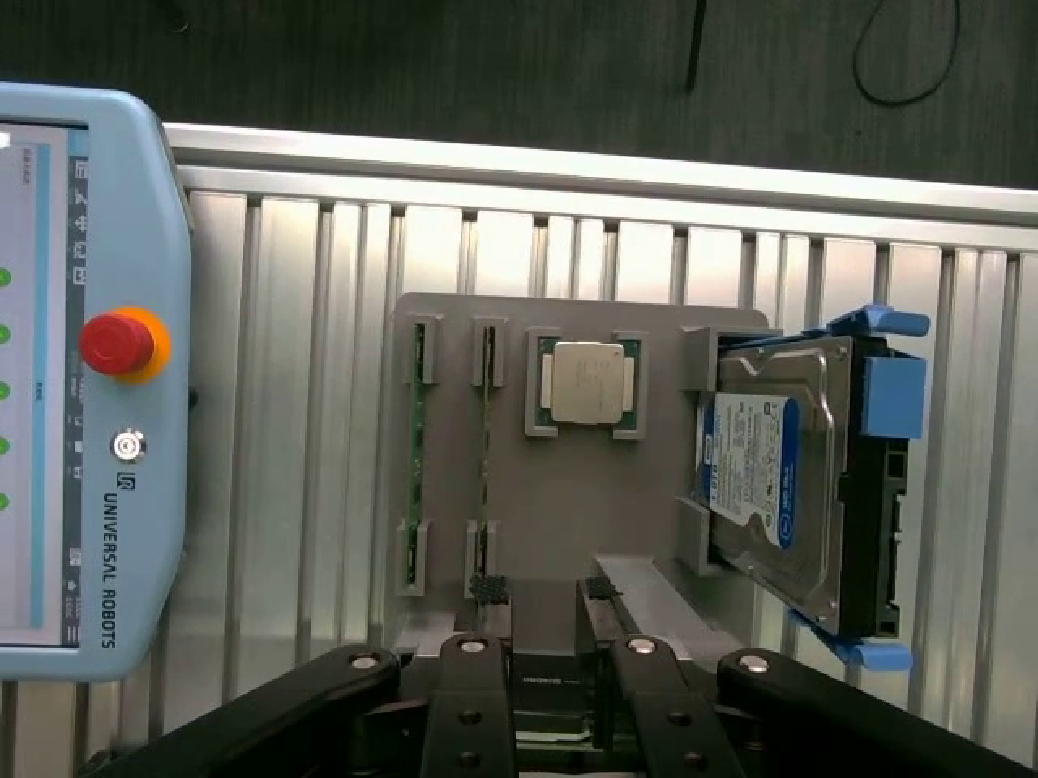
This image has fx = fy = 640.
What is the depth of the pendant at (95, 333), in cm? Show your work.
Physical size ≈ 29.4 cm
Edges: (95, 89), (95, 681)
Apparent size = 681 - 89 = 592 px
Depth = focal length · physical size / apparent size = 640 · 29.4 / 592 = 31.8 cm
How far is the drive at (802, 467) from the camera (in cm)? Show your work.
Physical size ≈ 10.1 cm
Edges: (789, 603), (816, 337)
Apparent size = √((816 - 789)² + (603 - 337)²) = 267 px
Depth = focal length · physical size / apparent size = 640 · 10.1 / 267 = 24.2 cm
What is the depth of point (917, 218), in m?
0.375
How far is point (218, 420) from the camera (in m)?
0.352
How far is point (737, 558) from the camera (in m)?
0.290
